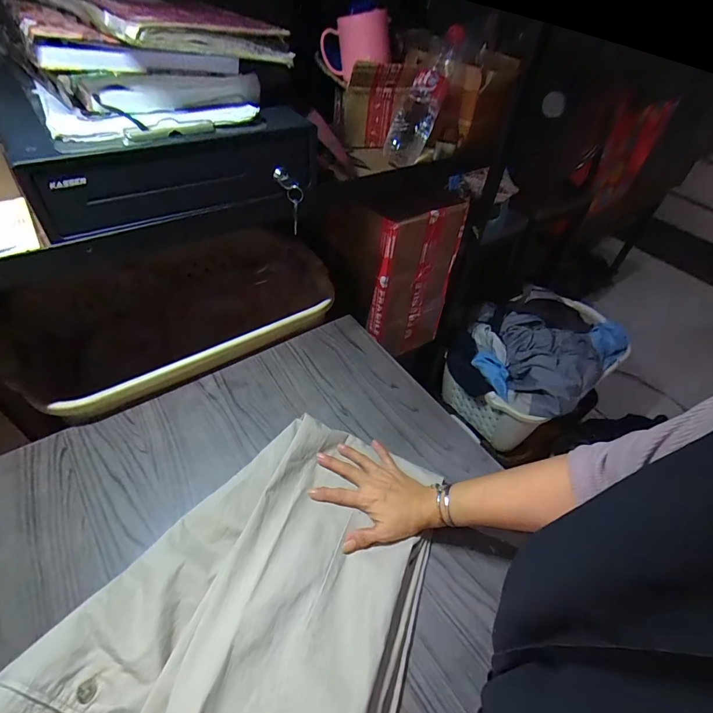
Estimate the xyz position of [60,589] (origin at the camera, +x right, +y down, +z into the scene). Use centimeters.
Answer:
(-34.1, 26.9, 45.9)

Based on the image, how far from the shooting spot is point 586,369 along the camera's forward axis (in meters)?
1.099

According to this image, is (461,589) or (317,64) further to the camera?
(317,64)

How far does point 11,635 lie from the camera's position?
0.421 m

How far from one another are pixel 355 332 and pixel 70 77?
1.762 feet

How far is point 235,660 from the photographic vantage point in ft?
1.241

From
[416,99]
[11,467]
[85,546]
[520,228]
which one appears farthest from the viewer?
[520,228]

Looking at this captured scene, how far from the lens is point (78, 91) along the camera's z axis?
1.368 feet

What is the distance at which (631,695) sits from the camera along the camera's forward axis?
199 millimetres

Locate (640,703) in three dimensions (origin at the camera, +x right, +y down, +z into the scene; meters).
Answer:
(0.138, 0.169, 0.194)

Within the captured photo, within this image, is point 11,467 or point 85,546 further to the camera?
point 11,467

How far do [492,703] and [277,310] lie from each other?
2.422 ft

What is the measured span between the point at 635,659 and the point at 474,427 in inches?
44.84

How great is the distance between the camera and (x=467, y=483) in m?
0.491

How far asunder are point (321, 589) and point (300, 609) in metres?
0.031

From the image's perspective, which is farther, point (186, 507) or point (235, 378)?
point (235, 378)

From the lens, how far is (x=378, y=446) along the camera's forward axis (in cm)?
59.9

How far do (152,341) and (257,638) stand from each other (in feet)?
2.118

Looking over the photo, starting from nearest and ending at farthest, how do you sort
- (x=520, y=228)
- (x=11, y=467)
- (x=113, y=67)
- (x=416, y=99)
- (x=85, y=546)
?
(x=113, y=67) → (x=85, y=546) → (x=11, y=467) → (x=416, y=99) → (x=520, y=228)

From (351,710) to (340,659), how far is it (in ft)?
0.138

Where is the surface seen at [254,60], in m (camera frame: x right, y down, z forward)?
(-0.125, -0.363, 0.487)

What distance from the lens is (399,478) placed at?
0.551 meters

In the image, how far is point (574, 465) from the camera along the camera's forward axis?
399mm
